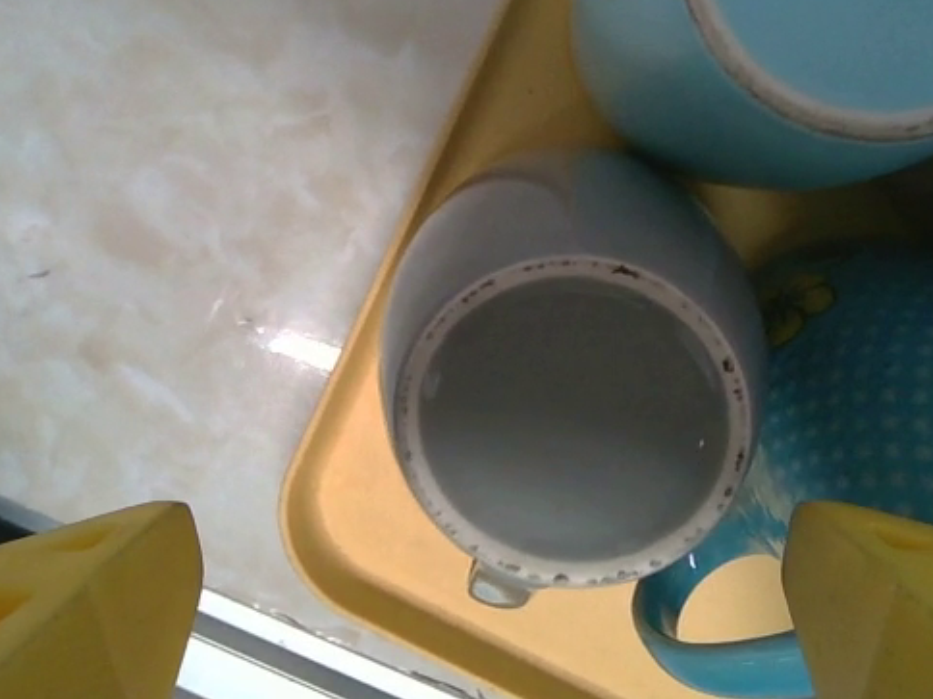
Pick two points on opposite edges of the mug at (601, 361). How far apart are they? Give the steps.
True span: about 6.0 cm
Edge pixels: (386, 412), (760, 325)
Apparent span = sqrt((760 - 386)^2 + (412 - 325)^2) = 384 px
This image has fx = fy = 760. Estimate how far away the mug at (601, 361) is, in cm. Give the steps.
Distance = focal length * true span / apparent span = 760 * 6.0 / 384 = 11.9 cm
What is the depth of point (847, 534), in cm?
8.0
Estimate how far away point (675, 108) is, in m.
0.12
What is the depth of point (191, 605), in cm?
9.3
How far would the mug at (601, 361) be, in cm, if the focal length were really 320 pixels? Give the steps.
Distance = focal length * true span / apparent span = 320 * 6.0 / 384 = 5.0 cm
